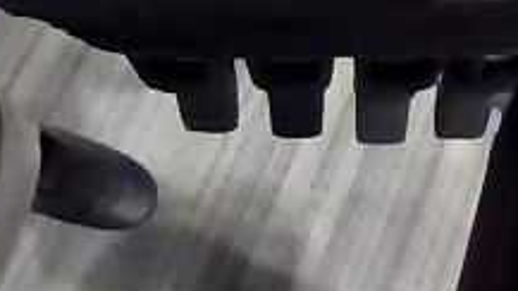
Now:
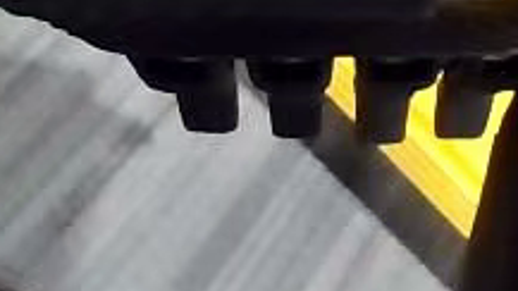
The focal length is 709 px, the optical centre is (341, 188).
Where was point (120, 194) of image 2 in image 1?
hidden
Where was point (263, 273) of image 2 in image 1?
hidden
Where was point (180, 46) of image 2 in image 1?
on the gripper
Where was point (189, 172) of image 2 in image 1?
out of view
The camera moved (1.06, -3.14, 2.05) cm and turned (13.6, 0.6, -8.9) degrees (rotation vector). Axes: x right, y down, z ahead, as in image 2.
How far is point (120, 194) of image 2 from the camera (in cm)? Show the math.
In image 1: hidden, so can't triangulate
Depth ≈ 60.3 cm
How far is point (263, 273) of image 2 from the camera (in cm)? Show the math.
In image 1: hidden, so can't triangulate
Depth ≈ 66.1 cm
